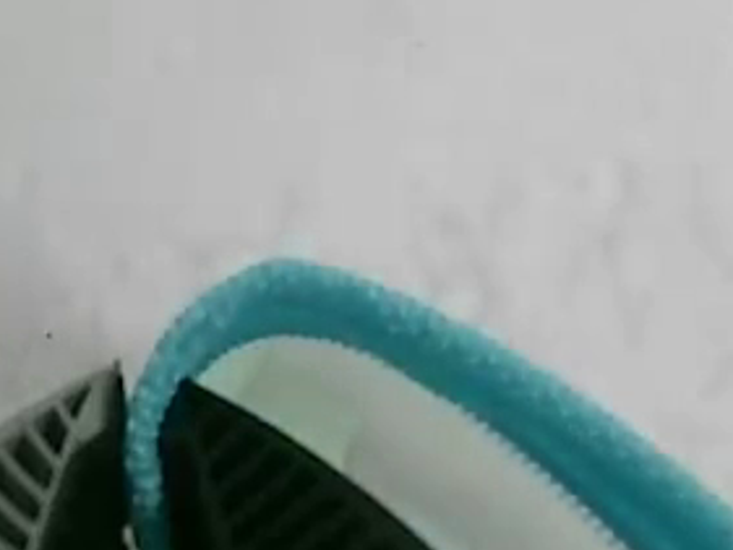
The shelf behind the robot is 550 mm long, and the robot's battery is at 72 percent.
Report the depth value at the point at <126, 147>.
309 millimetres
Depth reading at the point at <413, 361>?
289 millimetres
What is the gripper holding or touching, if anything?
A curved teal textured band
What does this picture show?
A curved teal band with a textured surface runs between two dark ribbed gripper fingers, against a pale, whitish background.
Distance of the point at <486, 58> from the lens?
328 millimetres
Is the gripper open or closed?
It is mostly closed, with only a narrow gap between its fingers.
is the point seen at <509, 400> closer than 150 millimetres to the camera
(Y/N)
N
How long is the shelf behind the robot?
The shelf behind the robot is 550 mm long.
